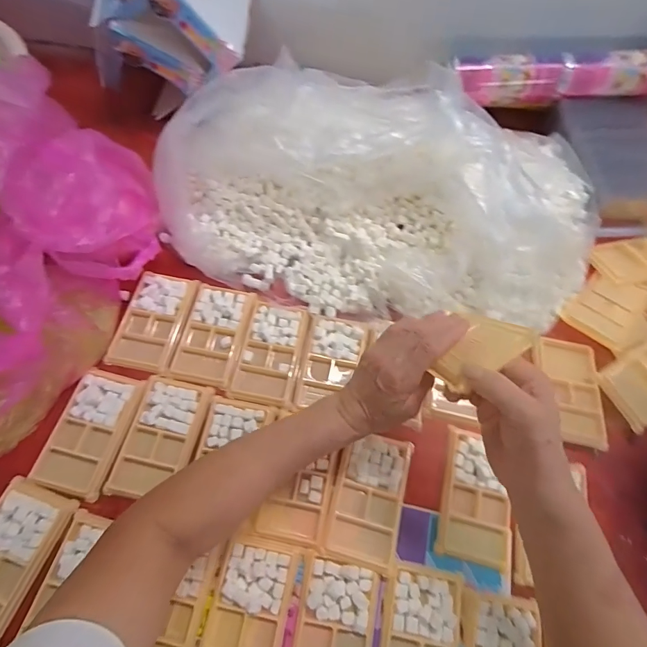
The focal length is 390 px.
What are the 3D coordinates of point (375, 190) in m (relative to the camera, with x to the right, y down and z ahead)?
(0.079, -0.203, 0.592)

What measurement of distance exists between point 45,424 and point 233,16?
2.077 feet

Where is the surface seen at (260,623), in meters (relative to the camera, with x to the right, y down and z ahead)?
(-0.062, 0.295, 0.381)

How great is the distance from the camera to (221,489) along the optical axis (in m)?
0.34

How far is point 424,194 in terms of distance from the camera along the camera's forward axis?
59.6 centimetres

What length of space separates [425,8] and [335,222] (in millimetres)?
530

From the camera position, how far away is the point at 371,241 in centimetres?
55.6

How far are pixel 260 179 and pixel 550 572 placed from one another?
55.6 centimetres

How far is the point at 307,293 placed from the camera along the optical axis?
53.7 cm

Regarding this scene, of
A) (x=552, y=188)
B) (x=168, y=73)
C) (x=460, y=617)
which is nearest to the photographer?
(x=460, y=617)

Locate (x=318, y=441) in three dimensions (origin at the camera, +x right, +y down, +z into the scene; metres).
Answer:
(-0.004, 0.112, 0.367)

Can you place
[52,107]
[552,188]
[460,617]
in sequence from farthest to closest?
[552,188], [52,107], [460,617]

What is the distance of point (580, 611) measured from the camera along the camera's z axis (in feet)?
0.93

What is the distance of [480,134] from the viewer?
0.46 m

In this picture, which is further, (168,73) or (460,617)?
(168,73)

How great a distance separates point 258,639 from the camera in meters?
0.38

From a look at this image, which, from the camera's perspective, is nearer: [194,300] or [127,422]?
[127,422]

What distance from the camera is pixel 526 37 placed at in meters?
0.74

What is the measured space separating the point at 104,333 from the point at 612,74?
82.7 centimetres

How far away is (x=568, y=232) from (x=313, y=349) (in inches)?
13.89

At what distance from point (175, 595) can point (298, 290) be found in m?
0.37

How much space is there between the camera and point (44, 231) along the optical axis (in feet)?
1.31

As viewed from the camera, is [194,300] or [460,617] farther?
[194,300]
